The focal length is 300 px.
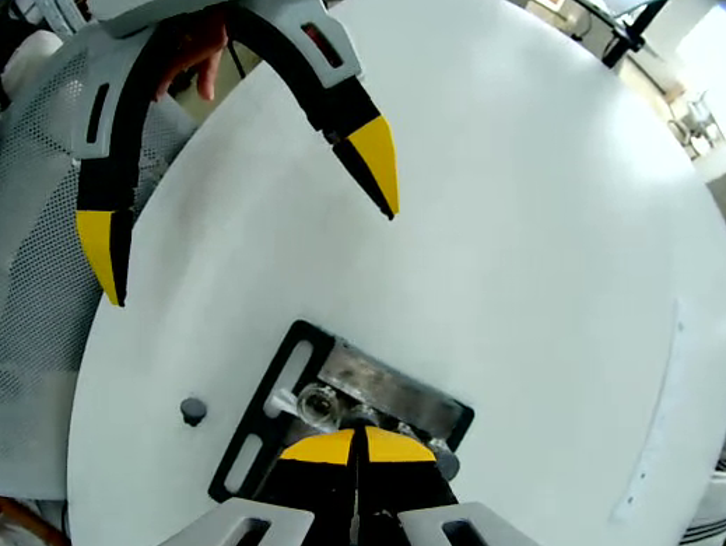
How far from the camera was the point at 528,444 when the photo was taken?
0.181m

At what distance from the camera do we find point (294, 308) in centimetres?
19.0

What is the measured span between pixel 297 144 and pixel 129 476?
1.035 ft

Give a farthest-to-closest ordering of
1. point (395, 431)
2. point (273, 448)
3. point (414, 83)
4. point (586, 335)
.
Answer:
point (414, 83)
point (586, 335)
point (273, 448)
point (395, 431)

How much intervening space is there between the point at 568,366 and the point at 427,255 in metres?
0.156

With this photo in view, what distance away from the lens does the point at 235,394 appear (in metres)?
0.174

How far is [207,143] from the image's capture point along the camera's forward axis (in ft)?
0.697

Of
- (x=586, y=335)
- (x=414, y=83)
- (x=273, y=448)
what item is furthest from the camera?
(x=414, y=83)

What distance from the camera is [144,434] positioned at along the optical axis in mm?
157

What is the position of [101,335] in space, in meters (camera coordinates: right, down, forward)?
(-0.215, 0.048, 0.170)

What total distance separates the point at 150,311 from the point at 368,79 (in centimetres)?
27.7

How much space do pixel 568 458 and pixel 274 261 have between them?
0.301 m

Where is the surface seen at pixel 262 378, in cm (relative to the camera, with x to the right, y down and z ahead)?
(-6.5, 6.9, 17.7)

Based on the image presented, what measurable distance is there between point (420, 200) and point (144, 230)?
221 mm

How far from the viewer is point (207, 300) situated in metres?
0.186

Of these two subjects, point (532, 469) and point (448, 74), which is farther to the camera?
point (448, 74)

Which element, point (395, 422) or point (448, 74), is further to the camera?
point (448, 74)

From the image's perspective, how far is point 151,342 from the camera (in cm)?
17.4

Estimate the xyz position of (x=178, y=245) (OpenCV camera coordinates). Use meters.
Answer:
(-0.138, -0.022, 0.192)

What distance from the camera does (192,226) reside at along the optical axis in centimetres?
19.6

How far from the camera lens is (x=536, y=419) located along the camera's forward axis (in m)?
0.186

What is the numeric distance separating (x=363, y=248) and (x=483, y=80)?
24.5cm

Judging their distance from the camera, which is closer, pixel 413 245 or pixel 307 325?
pixel 307 325
